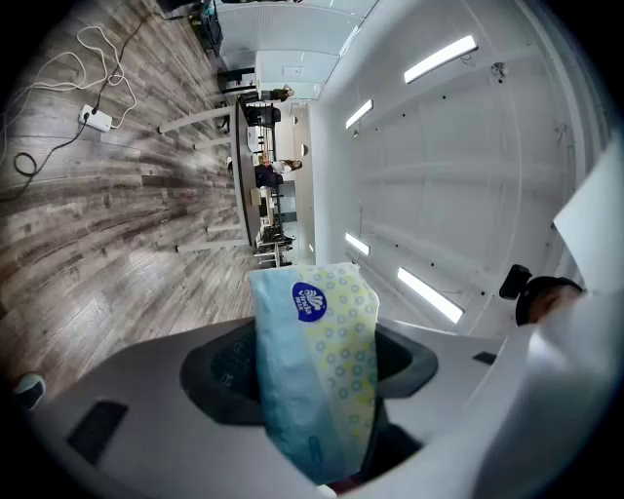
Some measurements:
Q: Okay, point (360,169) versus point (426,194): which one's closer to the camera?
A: Point (426,194)
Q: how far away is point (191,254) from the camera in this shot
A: 131 centimeters
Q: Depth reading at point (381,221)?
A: 367 centimeters
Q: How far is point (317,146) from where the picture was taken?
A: 408 centimeters
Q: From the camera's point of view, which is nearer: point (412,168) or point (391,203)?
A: Point (412,168)
